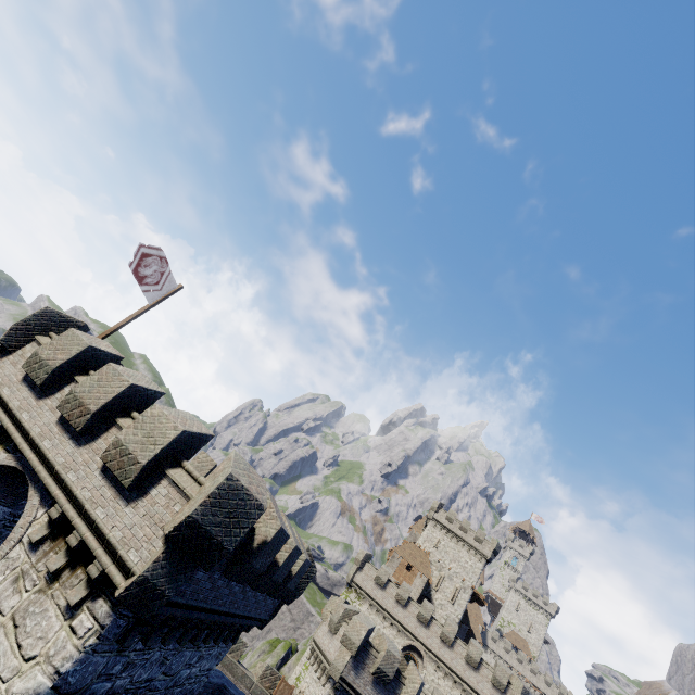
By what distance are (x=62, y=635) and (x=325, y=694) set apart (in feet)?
78.4

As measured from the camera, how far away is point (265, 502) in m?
8.70

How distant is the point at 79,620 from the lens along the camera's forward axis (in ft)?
24.2

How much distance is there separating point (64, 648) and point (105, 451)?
13.0ft

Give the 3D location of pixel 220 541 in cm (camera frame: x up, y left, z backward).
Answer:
(-441, 288, -790)

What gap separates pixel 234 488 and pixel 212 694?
57.2 ft

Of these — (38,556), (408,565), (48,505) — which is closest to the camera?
(38,556)

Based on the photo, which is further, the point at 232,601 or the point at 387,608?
the point at 387,608

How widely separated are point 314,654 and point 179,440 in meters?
27.5

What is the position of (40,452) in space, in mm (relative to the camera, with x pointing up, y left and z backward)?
(-2841, 8318, -9422)

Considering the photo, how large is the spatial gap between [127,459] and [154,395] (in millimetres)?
2662

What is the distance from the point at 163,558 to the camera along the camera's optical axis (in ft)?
24.8

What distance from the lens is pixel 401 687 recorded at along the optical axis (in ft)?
80.2

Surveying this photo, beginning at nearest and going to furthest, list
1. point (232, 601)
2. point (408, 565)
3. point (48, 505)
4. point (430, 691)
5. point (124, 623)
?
point (124, 623) < point (48, 505) < point (232, 601) < point (430, 691) < point (408, 565)

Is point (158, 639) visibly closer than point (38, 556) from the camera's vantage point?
No

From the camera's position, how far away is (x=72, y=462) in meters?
9.19

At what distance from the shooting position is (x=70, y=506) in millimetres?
8555

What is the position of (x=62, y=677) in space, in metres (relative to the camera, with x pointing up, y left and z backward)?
(-6.58, 5.69, -6.94)

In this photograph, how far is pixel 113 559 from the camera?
776cm

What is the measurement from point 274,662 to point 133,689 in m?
39.7

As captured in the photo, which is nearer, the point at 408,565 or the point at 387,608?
the point at 387,608

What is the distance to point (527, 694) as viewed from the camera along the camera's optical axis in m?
36.3

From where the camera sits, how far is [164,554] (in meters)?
7.59
